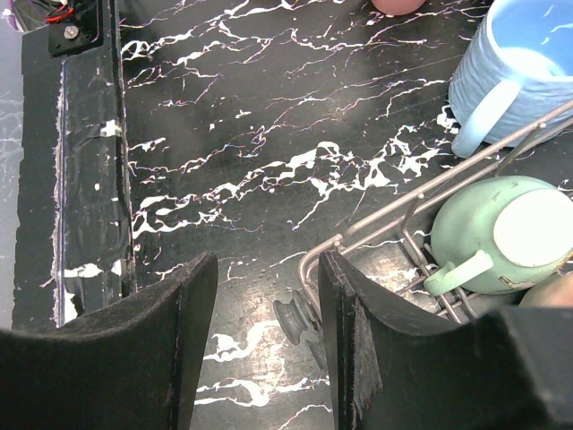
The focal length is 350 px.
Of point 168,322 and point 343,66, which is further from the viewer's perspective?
point 343,66

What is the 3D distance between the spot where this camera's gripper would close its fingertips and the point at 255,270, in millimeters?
168

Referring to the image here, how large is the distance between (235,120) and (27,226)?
0.249 meters

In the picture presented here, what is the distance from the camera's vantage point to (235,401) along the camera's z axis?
286 millimetres

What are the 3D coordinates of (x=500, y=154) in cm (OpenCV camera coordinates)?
(18.4, -5.5, 30.2)

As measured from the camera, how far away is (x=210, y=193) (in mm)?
342

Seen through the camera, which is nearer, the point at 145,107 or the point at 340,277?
the point at 340,277

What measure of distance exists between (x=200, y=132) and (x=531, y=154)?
1.010ft

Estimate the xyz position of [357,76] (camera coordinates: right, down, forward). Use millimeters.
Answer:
(70, -141, 348)

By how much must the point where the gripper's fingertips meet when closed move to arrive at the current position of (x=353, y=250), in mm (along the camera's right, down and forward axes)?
(65, 11, 153)

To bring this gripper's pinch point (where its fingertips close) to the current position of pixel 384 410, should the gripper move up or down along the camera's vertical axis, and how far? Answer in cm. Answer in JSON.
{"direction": "down", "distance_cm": 2.2}

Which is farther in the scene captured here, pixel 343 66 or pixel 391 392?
pixel 343 66

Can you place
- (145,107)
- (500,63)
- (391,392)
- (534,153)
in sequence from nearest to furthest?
1. (391,392)
2. (500,63)
3. (534,153)
4. (145,107)

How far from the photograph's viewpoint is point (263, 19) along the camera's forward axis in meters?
0.390

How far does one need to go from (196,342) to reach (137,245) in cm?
25.8

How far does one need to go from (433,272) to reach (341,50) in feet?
0.782

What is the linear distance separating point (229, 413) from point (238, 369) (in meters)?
0.034

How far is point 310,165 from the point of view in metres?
0.331

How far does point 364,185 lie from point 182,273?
234mm

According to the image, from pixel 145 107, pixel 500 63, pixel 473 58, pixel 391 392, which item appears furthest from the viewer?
pixel 145 107

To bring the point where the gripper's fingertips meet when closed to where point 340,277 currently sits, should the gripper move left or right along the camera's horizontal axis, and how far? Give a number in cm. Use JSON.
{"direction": "right", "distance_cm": 2.5}

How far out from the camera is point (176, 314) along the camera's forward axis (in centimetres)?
9.0

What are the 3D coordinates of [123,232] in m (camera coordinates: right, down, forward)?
(-0.164, 0.014, 0.351)

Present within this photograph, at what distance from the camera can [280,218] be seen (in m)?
0.322

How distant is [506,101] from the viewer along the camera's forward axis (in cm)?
23.6

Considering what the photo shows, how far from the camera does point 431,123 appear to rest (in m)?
0.321

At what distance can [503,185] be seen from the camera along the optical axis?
0.231 m
